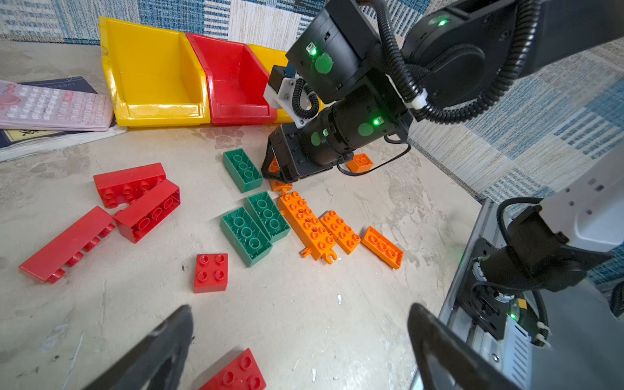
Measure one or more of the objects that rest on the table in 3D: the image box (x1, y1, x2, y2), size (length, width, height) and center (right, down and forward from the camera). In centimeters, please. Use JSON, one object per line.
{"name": "red toy brick", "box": [114, 179, 180, 243], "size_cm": [6.9, 2.4, 3.2], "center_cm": [-17.8, 1.8, 23.6]}
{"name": "red toy brick", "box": [194, 254, 228, 293], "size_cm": [3.2, 3.2, 2.4], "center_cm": [-10.6, 7.8, 22.8]}
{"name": "green toy brick", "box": [220, 207, 272, 267], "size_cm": [6.8, 3.6, 2.5], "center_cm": [-8.2, 4.8, 26.7]}

